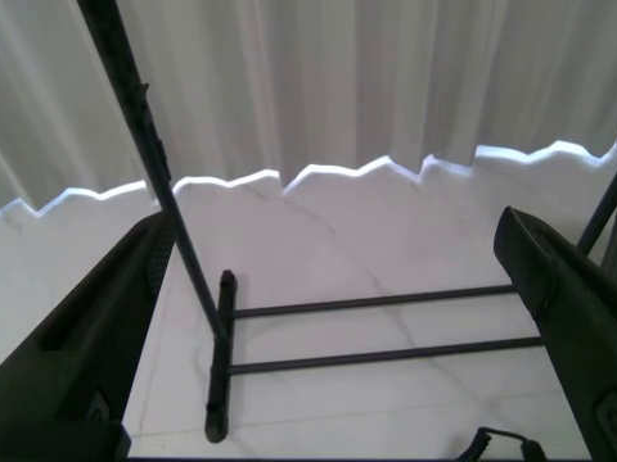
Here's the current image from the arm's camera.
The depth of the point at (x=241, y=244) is 46.0 inches.
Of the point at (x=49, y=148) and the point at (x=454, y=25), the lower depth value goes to the point at (x=454, y=25).
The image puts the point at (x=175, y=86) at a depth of 46.1 inches.
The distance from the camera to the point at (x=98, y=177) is 52.9 inches.
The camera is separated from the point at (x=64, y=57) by 42.6 inches.
